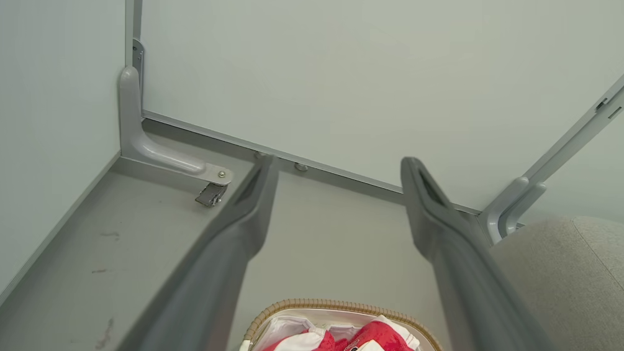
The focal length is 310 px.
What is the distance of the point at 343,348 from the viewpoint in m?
0.433

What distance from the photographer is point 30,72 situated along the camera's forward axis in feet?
0.989

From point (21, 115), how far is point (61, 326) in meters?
0.310

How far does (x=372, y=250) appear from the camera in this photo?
0.736 metres

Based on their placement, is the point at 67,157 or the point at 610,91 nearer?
the point at 67,157

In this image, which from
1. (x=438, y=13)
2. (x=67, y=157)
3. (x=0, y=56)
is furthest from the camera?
(x=438, y=13)

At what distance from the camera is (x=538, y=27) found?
1.688ft

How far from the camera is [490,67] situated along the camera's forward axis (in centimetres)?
57.4

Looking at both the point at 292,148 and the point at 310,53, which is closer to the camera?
the point at 310,53

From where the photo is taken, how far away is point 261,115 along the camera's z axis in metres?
0.674

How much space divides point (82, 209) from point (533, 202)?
1085 mm

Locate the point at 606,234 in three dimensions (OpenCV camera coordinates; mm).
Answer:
(508, 105, 480)

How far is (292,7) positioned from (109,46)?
11.53 inches

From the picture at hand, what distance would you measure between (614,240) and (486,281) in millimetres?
631

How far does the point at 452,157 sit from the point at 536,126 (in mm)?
201

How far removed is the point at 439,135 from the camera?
69.2 cm

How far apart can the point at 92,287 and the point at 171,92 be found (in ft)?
1.259

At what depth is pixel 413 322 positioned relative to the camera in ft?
1.528

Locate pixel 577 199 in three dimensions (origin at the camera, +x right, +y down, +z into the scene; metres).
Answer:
(0.780, 0.075, 0.826)

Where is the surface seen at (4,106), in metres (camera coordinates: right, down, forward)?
(-0.294, -0.065, 0.286)

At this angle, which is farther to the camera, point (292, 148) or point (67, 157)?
point (292, 148)

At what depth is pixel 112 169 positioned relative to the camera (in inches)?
25.37

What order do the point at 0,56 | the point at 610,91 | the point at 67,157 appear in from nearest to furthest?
the point at 0,56 < the point at 67,157 < the point at 610,91
